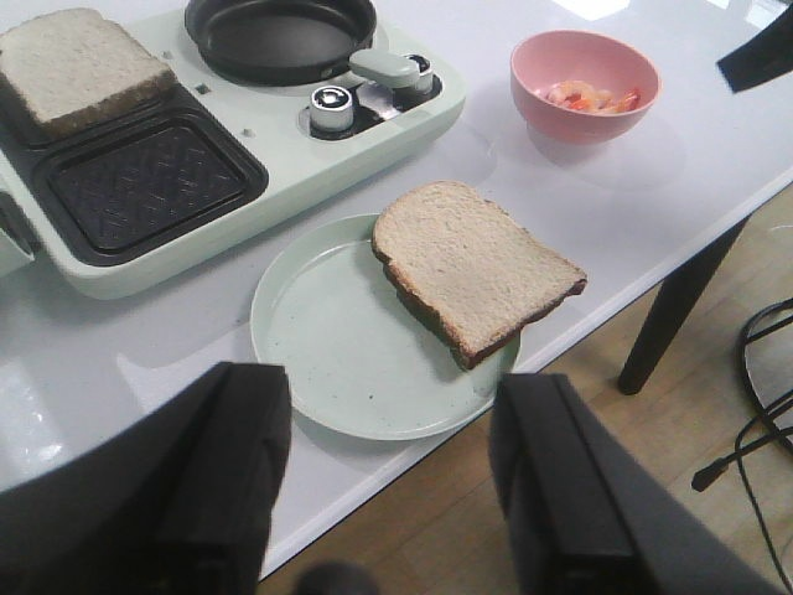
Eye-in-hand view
Input: How wide must the gripper open to fit around the pink bowl? Answer in centimetres. Digits only.
Output: 13.5
Input: Where along the depth axis is the pink bowl, counting from the camera? Answer in centimetres. Digits only.
Output: 59.6
